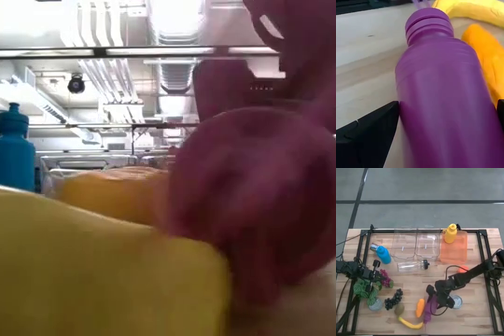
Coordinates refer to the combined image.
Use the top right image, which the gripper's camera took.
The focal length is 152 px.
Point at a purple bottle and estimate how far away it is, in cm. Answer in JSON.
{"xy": [447, 93], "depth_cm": 8.7}
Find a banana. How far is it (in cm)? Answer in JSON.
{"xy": [478, 10], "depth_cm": 22.5}
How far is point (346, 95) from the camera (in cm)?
14.0
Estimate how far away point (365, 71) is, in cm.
15.6
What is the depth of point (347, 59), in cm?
15.6
